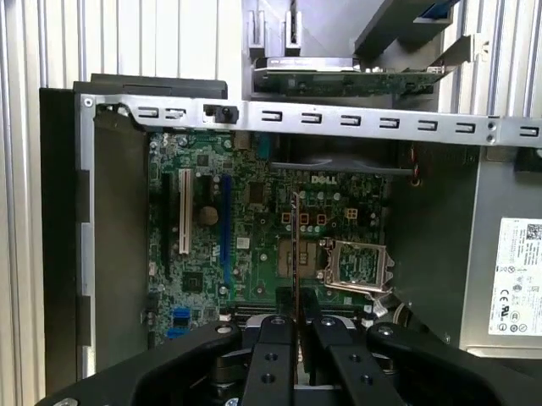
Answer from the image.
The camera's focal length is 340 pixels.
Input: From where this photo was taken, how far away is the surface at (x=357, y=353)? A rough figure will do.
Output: Its depth is about 10 cm.
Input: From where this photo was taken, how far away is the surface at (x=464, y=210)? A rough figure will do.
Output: Its depth is about 22 cm.
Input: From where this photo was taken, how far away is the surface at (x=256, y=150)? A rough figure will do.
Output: Its depth is about 34 cm.
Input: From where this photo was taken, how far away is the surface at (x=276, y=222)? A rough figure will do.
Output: Its depth is about 35 cm.
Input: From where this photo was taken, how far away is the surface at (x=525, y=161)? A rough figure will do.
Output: Its depth is about 20 cm.
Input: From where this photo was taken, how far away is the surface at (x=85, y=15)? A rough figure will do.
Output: Its depth is about 34 cm.
